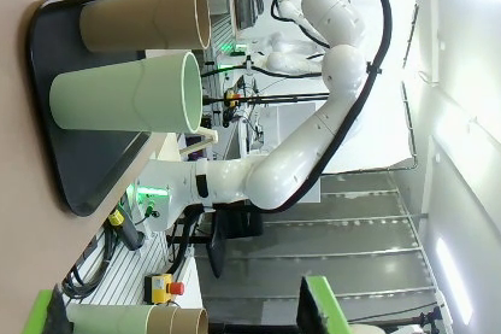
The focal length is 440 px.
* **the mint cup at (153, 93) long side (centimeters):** 17
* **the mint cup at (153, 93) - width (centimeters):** 7
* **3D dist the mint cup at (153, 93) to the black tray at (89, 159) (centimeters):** 22
